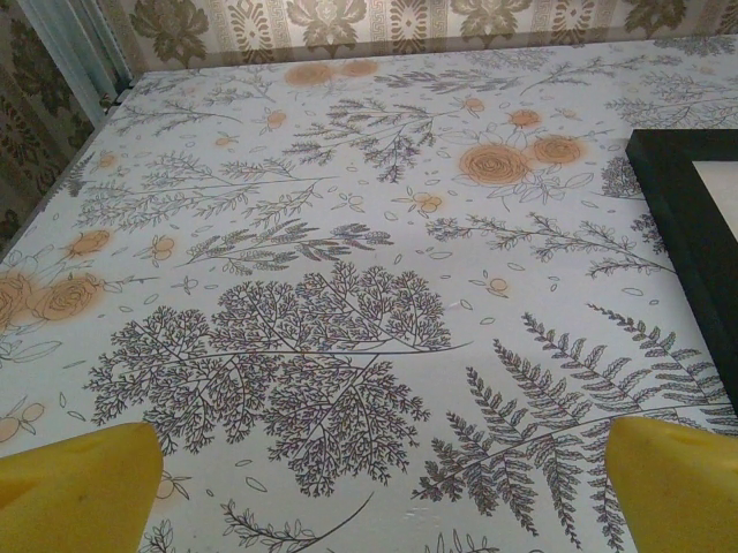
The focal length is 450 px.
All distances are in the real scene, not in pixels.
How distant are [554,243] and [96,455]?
205mm

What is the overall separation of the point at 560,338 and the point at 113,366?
19.2 centimetres

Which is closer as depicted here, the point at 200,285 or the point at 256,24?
the point at 200,285

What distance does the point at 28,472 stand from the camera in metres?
0.071

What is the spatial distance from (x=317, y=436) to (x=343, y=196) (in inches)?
5.46

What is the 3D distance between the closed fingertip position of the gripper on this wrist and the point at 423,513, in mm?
72

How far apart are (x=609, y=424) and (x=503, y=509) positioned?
0.051 meters

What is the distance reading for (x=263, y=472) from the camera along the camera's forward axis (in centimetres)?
16.0

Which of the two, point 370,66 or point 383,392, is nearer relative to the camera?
point 383,392

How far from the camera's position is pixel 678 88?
306 millimetres

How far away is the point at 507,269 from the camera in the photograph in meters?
0.213

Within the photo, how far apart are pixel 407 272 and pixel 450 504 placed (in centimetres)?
10.3

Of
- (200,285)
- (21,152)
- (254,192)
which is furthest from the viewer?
(21,152)

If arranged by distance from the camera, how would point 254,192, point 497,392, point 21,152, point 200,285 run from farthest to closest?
point 21,152 → point 254,192 → point 200,285 → point 497,392

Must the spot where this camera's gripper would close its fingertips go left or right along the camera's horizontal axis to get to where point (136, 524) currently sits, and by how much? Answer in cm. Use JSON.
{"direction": "left", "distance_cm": 4.8}

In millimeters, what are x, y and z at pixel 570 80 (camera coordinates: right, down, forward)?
(143, -143, 323)

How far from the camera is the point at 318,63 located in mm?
370

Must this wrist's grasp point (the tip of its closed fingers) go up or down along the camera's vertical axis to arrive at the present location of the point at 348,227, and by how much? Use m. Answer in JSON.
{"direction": "up", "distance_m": 0.061}

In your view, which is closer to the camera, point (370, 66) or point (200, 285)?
point (200, 285)

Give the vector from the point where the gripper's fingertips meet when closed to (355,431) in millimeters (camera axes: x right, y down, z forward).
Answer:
(-8, 23, 74)

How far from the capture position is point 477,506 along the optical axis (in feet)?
0.486

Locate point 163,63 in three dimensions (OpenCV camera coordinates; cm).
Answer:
(-19.9, -20.2, 42.1)

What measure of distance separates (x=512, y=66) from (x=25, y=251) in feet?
1.146

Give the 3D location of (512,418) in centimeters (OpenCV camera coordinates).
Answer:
(5.2, 5.3, 16.6)

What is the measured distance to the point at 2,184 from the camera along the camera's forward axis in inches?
12.92

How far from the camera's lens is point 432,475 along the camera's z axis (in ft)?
0.511

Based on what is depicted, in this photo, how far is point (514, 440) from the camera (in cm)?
16.1
